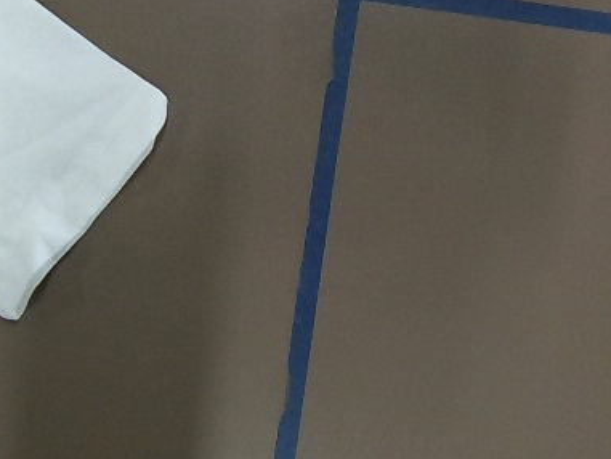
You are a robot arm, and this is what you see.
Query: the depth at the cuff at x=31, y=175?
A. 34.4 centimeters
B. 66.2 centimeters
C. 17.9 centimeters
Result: A
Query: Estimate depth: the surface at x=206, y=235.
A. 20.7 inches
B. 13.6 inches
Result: B
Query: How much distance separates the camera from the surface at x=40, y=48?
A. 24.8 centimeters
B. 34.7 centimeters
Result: B
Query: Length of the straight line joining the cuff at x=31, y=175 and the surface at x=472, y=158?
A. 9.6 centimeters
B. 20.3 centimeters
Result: B
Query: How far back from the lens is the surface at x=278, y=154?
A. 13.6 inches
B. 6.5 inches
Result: A
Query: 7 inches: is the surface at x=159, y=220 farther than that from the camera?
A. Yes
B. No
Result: A
